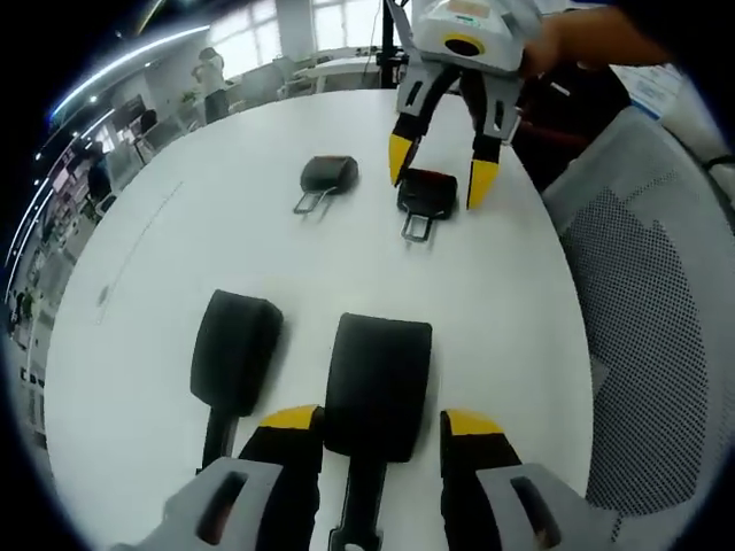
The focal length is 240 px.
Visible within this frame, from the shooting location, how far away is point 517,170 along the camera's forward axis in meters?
0.24

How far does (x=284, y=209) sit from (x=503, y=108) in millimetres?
214

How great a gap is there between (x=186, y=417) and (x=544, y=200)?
0.41 m

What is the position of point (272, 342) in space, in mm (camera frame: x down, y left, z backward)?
(32, 65, -138)

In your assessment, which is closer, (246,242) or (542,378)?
(542,378)

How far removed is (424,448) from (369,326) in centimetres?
7.6

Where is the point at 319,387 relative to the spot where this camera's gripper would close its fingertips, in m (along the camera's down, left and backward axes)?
(-0.002, 0.037, -0.016)

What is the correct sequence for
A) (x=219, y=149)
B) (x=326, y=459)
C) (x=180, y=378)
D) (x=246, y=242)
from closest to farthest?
1. (x=326, y=459)
2. (x=180, y=378)
3. (x=246, y=242)
4. (x=219, y=149)

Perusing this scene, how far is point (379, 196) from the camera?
210 mm

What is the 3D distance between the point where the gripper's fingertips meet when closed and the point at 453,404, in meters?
0.04

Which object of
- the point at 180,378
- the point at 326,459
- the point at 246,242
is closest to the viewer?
the point at 326,459

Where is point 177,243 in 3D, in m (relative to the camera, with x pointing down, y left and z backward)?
(-0.053, 0.224, -0.199)

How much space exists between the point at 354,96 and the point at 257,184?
13.60 inches

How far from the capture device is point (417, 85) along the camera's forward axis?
5.74 inches

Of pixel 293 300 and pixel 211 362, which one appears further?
pixel 293 300

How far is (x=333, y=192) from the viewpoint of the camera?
0.22 metres

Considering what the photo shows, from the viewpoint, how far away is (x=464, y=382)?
129mm

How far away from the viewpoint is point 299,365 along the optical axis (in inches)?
5.43

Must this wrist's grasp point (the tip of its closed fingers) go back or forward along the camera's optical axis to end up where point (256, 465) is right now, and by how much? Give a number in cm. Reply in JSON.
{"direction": "back", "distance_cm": 6.2}

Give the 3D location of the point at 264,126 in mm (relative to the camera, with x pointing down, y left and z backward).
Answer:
(-309, 212, -342)

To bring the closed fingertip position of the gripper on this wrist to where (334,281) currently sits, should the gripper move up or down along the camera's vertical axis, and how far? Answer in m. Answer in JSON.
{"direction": "up", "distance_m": 0.065}

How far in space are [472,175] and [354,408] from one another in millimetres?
184

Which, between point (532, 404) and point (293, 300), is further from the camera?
point (293, 300)

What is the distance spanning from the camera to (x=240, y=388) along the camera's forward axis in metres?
0.11

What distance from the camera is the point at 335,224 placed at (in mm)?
194

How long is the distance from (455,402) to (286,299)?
12.8 centimetres

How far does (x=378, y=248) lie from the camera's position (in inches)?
7.08
